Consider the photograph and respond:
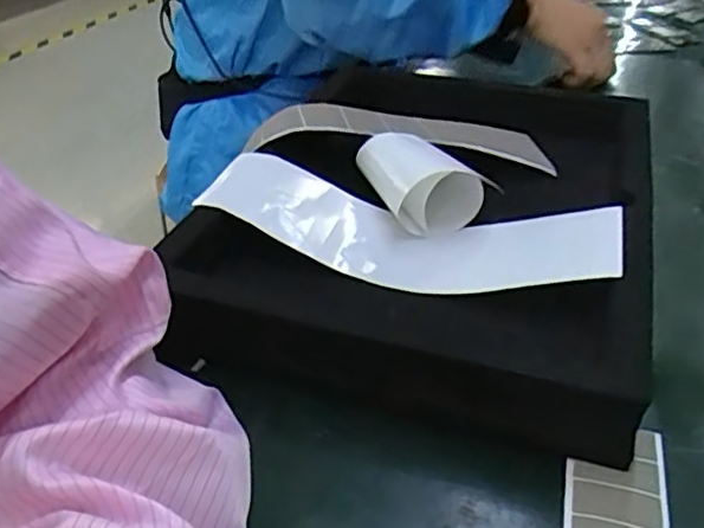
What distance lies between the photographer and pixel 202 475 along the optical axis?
0.299 meters

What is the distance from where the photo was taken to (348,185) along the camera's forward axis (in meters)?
0.545

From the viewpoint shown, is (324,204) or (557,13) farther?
(557,13)

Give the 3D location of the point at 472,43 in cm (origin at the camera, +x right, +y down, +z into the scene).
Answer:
(13.2, -24.3, 76.9)

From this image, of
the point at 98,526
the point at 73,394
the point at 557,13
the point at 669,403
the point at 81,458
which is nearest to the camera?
the point at 98,526

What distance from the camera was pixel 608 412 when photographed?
1.130 ft

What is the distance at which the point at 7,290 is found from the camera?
24.7 centimetres

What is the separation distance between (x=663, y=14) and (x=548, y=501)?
0.869 meters

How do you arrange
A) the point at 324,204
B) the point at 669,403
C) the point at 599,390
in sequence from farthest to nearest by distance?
the point at 324,204 → the point at 669,403 → the point at 599,390

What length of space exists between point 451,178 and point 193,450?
28.1 cm

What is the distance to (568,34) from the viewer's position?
75.0 cm

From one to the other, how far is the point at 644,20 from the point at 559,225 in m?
0.628

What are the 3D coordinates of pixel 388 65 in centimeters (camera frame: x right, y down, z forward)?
(3.8, -20.6, 72.1)

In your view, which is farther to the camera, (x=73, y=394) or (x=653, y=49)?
(x=653, y=49)

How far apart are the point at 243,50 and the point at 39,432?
0.733m

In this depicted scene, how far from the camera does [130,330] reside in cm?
32.8

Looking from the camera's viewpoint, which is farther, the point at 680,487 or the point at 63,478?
the point at 680,487

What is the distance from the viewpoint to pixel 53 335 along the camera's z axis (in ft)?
0.876

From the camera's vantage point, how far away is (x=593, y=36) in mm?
710

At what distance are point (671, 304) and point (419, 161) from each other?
20.1 centimetres

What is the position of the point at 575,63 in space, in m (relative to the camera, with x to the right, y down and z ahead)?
(0.241, -0.217, 0.762)

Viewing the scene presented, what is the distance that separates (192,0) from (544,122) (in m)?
0.534

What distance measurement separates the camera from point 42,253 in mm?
267
